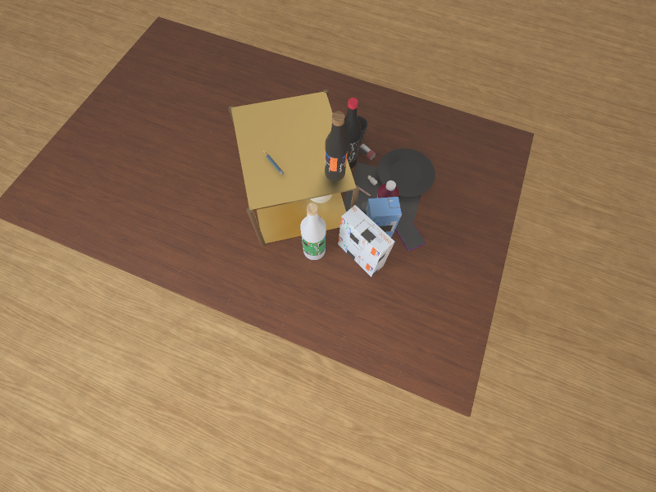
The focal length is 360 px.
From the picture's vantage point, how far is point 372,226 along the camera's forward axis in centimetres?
102.4

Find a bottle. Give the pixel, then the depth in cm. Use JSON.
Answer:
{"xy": [313, 234], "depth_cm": 102.6}

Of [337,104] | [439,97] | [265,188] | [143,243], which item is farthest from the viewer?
[439,97]

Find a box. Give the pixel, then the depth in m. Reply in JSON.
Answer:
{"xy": [384, 212], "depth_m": 1.092}

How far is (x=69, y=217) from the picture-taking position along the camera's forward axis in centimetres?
125.5

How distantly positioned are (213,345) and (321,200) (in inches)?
38.50

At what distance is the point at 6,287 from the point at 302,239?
178.3 centimetres

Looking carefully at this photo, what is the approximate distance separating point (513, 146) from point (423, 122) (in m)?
0.364

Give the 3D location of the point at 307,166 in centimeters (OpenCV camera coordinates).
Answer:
(-6.2, -23.4, 105.2)

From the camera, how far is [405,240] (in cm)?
123.3

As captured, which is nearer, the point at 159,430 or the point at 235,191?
the point at 235,191

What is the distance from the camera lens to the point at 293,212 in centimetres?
126.9

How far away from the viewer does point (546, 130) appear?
90.50 inches

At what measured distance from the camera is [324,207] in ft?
4.196

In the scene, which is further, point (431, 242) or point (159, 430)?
point (159, 430)

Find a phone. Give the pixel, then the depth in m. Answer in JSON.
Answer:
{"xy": [408, 232], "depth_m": 1.245}

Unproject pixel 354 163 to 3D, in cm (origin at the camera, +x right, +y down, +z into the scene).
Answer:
(10.0, -31.0, 134.0)

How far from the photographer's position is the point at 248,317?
1132 mm

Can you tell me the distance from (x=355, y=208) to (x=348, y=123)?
305mm

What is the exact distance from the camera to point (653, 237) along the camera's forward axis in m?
2.020
